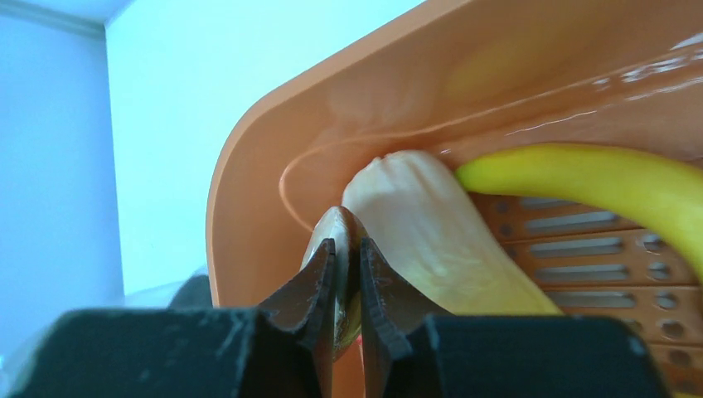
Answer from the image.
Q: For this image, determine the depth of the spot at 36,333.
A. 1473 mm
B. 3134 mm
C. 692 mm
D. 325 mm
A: C.
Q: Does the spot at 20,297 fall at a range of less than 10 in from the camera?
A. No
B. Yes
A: A.
